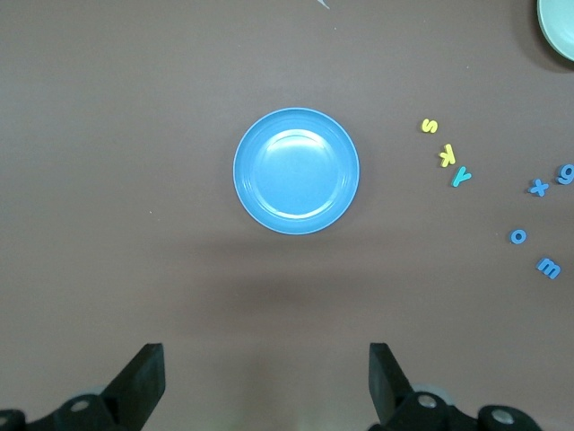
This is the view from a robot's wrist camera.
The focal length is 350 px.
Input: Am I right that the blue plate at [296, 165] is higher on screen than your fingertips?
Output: yes
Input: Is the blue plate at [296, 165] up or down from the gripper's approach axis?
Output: up
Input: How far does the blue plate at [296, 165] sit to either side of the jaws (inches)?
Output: right 0.8
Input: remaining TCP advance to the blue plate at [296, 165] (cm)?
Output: 40.5
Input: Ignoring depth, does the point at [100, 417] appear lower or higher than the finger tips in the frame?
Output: lower
